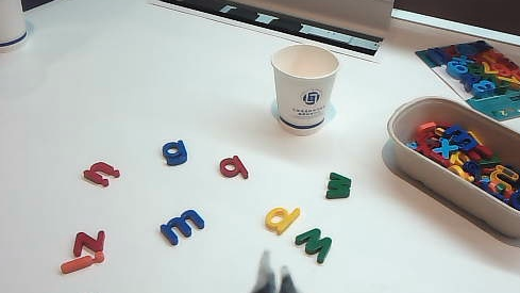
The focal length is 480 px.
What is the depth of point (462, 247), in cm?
44.4
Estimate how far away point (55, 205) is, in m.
0.447
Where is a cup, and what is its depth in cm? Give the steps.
Location: (306, 68)
Opposite edges: (305, 45), (305, 134)
Apparent size = 134 - 45 = 89 px
Real size: about 10.2 cm
Depth = focal length * real size / apparent size = 480 * 10.2 / 89 = 55.0 cm
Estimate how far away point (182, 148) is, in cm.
51.3
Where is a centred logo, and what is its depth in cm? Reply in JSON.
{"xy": [313, 95], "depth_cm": 51.3}
